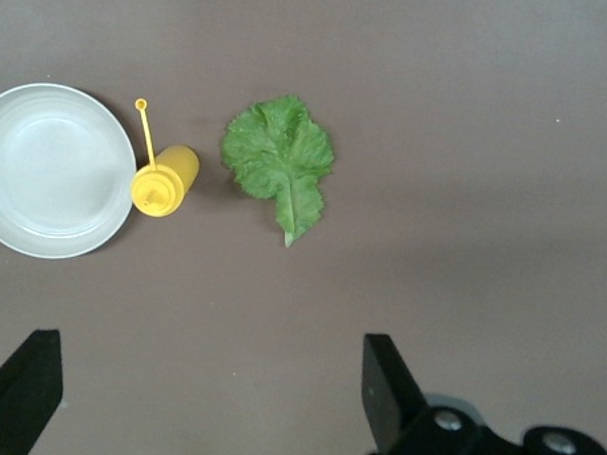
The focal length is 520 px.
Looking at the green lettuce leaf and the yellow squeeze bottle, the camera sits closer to the yellow squeeze bottle.
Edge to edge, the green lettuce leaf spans 0.11 metres.
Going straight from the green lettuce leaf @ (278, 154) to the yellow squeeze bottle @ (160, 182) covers 0.17 metres.
